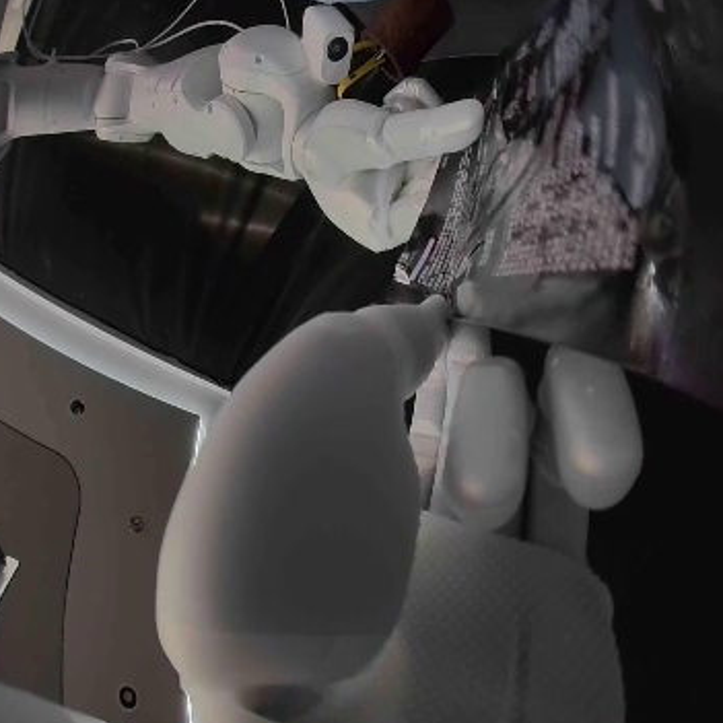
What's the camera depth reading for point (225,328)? 1.39 m
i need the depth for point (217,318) 1.35 m
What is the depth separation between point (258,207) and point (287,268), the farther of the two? 0.19 m
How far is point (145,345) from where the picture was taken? 1.29 m
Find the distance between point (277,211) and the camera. 1.18 m
